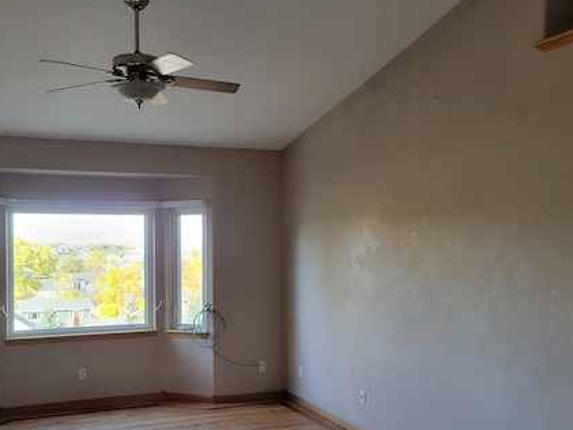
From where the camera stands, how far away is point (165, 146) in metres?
5.33

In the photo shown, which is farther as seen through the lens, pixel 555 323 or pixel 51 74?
pixel 51 74

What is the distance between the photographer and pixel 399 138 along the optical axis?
161 inches

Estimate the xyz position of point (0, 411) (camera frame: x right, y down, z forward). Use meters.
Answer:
(-2.68, 1.84, 4.91)

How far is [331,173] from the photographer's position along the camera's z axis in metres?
4.92

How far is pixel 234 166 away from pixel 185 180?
20.6 inches

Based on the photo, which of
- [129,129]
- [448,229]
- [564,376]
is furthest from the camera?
[129,129]

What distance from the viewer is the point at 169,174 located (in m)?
5.36

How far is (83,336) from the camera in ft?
17.2

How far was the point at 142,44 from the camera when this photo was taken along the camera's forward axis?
350cm

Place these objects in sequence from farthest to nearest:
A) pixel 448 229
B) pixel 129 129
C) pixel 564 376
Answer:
pixel 129 129 > pixel 448 229 > pixel 564 376

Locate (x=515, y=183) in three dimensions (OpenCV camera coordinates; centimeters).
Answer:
(127, -17, 316)

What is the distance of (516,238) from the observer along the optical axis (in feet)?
10.3

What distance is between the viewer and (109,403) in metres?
5.27

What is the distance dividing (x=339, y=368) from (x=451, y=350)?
1.41 meters

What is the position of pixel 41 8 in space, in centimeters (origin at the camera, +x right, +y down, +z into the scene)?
(-138, -115, 308)

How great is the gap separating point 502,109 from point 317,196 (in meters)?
2.14

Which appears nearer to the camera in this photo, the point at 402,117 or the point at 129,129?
the point at 402,117

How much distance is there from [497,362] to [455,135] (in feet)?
4.65

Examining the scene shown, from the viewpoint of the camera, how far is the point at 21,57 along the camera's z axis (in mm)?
3537

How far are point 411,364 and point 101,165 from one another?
3.25 metres

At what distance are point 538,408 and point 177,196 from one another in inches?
151
